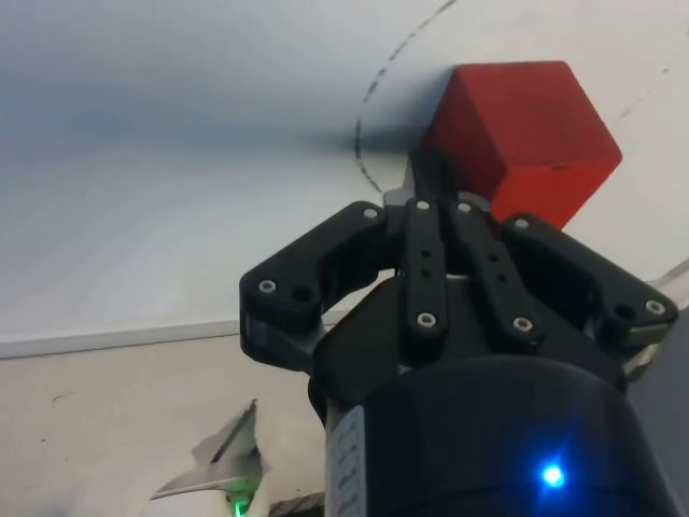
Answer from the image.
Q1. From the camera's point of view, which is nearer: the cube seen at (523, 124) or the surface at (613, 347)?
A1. the surface at (613, 347)

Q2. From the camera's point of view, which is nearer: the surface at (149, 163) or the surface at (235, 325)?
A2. the surface at (149, 163)

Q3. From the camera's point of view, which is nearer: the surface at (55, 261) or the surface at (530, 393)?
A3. the surface at (530, 393)

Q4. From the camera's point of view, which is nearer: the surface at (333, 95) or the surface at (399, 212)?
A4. the surface at (399, 212)

